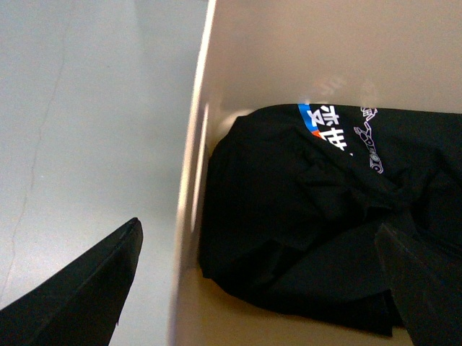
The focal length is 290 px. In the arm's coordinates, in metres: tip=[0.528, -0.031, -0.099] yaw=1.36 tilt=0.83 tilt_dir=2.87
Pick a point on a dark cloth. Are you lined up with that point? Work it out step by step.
Dark cloth: at (305, 185)
Spot straight below the gripper: (223, 253)
Gap right in the picture ≈ 0.084 m
Gap up in the picture ≈ 0.070 m
Picture right, in the arm's axes = (cos(yaw), sin(yaw)) = (cos(1.36), sin(1.36)) = (0.209, 0.978)
Picture up, in the arm's axes = (-sin(yaw), cos(yaw)) = (-0.978, 0.209)
Move = gap right * picture right + gap up * picture up = 0.084 * (0.209, 0.978) + 0.070 * (-0.978, 0.209) = (-0.051, 0.097) m
Goal = tip + move = (0.528, -0.031) + (-0.051, 0.097) = (0.477, 0.066) m
Distance to move = sqrt((-0.051)^2 + 0.097^2) = 0.110 m
Lined up (within 0.02 m)? 0.110 >= 0.02, so no
